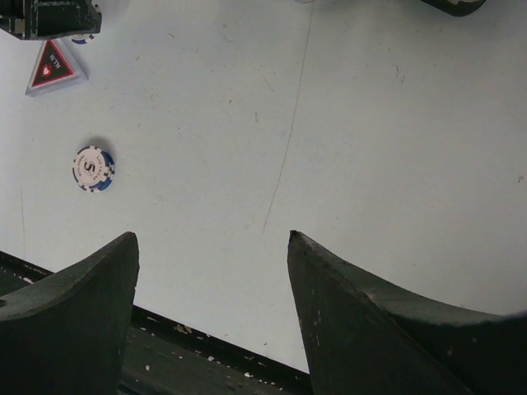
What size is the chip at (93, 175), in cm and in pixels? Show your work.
Real size ≈ 4.3 cm
Opposite edges: (93, 146), (93, 192)
Size in pixels = 192 − 146 = 46 px
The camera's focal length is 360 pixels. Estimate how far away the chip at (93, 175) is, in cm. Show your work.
Distance = focal length × real size ÷ size in pixels = 360 × 4.3 ÷ 46 = 33.7 cm
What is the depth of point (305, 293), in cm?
12.0
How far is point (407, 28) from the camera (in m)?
0.250
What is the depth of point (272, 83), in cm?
28.2
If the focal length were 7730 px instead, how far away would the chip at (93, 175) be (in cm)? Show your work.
Distance = focal length × real size ÷ size in pixels = 7730 × 4.3 ÷ 46 = 722.6 cm
